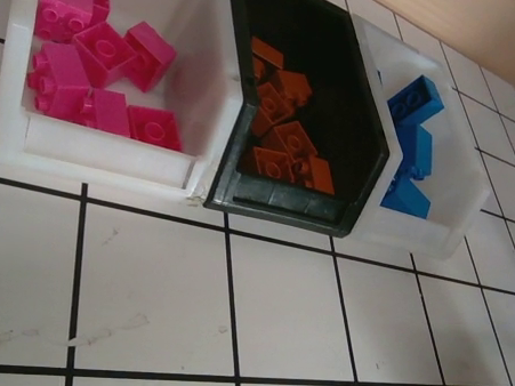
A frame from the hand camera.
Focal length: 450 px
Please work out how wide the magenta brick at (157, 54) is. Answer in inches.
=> 1.3 in
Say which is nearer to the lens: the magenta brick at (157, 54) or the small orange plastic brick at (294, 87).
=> The magenta brick
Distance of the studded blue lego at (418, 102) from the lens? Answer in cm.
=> 38.9 cm
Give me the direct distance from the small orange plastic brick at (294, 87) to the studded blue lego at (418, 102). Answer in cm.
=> 11.7 cm
